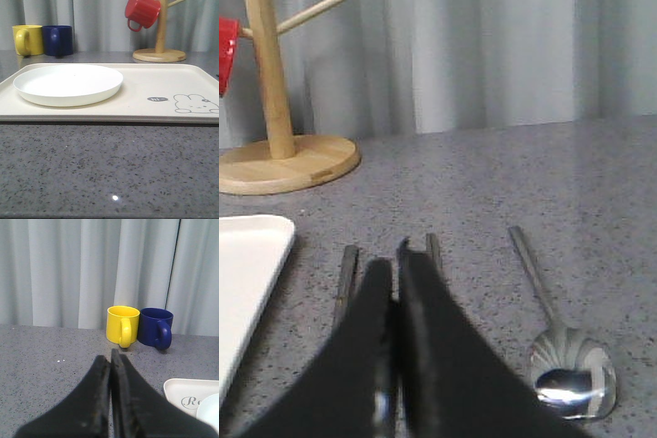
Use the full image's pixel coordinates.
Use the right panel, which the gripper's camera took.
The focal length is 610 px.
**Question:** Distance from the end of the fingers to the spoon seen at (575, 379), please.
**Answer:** 19.1 centimetres

